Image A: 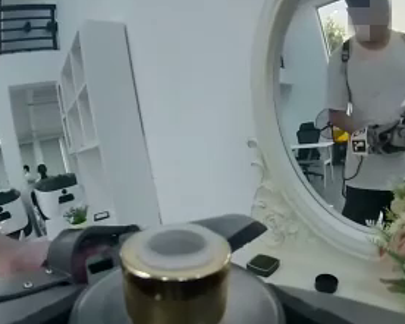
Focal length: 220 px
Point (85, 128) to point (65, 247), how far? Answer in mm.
My estimate is 1233 mm.
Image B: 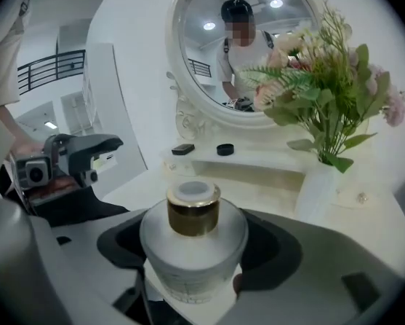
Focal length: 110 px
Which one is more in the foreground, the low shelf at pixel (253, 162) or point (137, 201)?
Pretty sure it's the low shelf at pixel (253, 162).
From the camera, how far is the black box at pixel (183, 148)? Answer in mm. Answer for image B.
365 mm from the camera.
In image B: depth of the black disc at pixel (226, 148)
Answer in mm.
Maybe 290 mm.
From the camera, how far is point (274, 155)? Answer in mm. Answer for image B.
I'd say 235 mm.
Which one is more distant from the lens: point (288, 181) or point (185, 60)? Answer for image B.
It's point (185, 60).
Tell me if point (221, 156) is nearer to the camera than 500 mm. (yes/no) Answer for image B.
yes
